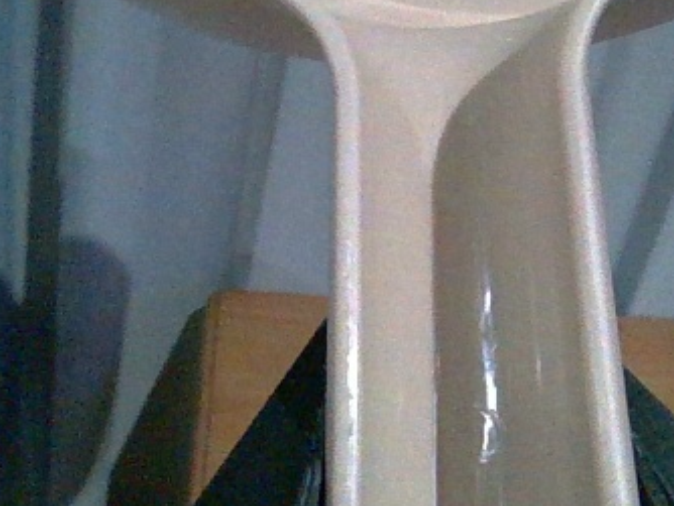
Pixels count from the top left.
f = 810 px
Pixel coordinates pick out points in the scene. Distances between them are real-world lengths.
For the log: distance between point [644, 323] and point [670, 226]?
4.6 in
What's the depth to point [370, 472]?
3.0 in
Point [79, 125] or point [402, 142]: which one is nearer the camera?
point [402, 142]
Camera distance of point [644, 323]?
33.9 in
